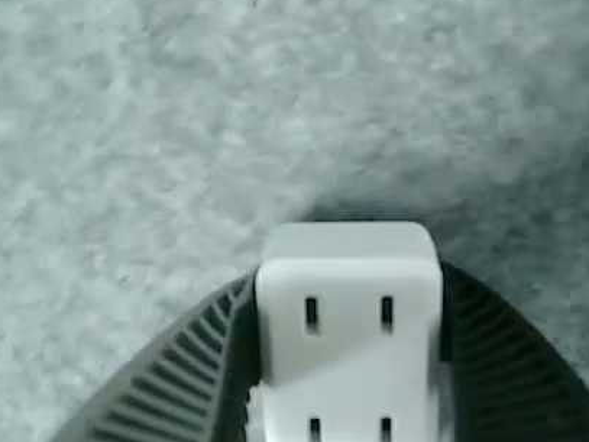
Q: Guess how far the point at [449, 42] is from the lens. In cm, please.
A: 11.4 centimeters
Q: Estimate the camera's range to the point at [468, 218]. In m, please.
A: 0.122 meters
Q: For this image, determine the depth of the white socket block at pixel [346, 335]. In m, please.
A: 0.109 meters
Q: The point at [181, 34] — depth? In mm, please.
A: 124 millimeters
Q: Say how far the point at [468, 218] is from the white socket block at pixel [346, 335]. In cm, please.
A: 3.4 centimeters
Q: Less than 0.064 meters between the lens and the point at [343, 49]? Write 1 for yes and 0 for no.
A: 0
